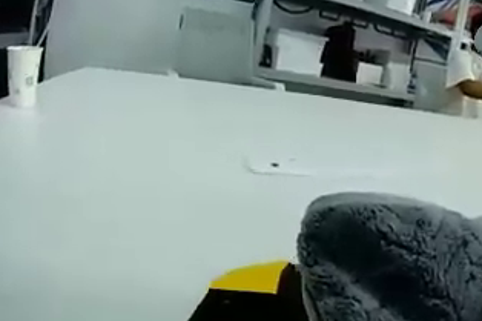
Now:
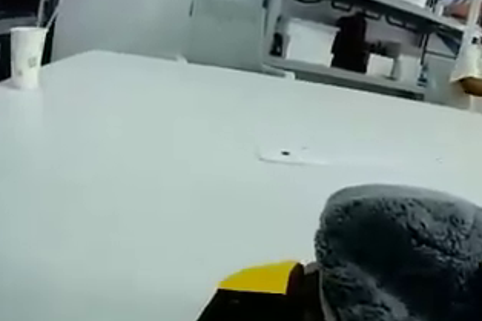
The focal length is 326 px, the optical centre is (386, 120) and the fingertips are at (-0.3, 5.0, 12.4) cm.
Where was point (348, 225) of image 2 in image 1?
[324, 228]
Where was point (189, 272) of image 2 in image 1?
[187, 272]
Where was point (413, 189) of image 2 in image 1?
[383, 196]
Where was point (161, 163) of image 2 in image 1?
[157, 172]
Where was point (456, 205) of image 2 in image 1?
[424, 209]
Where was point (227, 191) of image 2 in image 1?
[220, 198]
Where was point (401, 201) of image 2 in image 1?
[371, 207]
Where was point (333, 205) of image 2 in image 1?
[312, 211]
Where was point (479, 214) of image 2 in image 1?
[447, 217]
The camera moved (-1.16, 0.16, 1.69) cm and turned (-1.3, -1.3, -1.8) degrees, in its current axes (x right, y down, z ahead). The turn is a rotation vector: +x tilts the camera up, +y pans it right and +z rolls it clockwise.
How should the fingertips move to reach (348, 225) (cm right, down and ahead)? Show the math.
Same point in image 1: (324, 228)
Lens distortion: too large to triangulate
Estimated depth: about 12.4 cm
Right of the camera = (x - centre x) * depth / focal length = (348 - 386) * 12.4 / 326 = -1.4 cm
Down from the camera = (y - centre y) * depth / focal length = (225 - 120) * 12.4 / 326 = 4.0 cm
From the fingertips = (right, down, depth) - fingertips = (-1.4, 4.0, 12.4) - (-0.3, 5.0, 12.4) = (-1.1, -1.0, 0.0) cm
Would closing now pinch that exact spot? yes
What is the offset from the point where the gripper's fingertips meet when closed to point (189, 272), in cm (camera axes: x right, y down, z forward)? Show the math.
Same point in image 1: (187, 272)
Lens distortion: too large to triangulate
Estimated depth: about 13.7 cm
Right of the camera: about -10.5 cm
Down from the camera: about 8.1 cm
From the fingertips = (right, down, depth) - fingertips = (-10.5, 8.1, 13.7) - (-0.3, 5.0, 12.4) = (-10.2, 3.1, 1.3) cm
Would closing now pinch that exact spot? no
